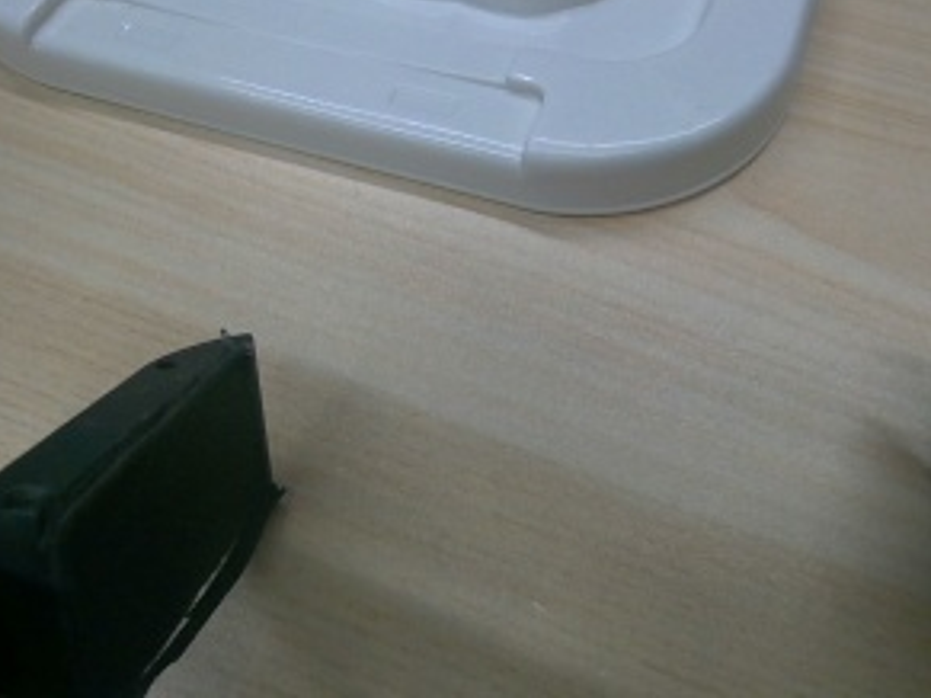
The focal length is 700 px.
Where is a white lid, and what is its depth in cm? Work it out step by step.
Location: (548, 68)
Endpoints: (23, 72), (795, 72)
Apparent size = 795 - 23 = 772 px
Real size: about 13.9 cm
Distance from the camera = focal length * real size / apparent size = 700 * 13.9 / 772 = 12.6 cm
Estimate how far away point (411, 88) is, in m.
0.117
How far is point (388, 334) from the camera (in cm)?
10.8
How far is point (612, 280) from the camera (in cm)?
11.2
